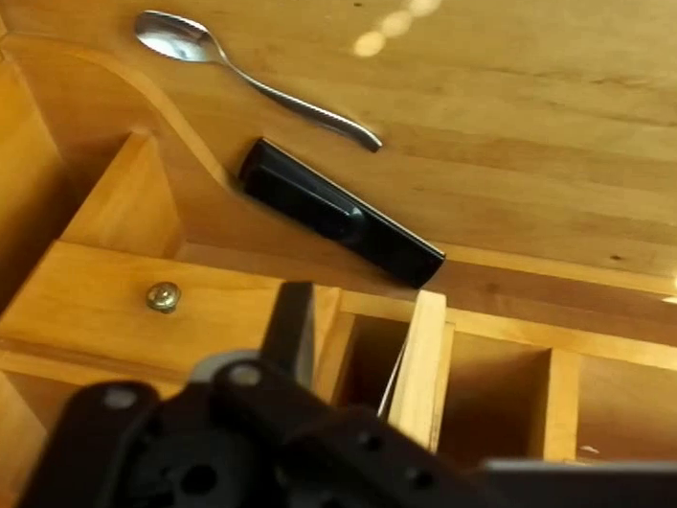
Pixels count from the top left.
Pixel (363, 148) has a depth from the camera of 22.7 inches.
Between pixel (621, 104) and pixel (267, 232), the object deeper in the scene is pixel (267, 232).
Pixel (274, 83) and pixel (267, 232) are 6.6 inches apart.
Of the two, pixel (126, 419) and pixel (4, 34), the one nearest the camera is pixel (126, 419).
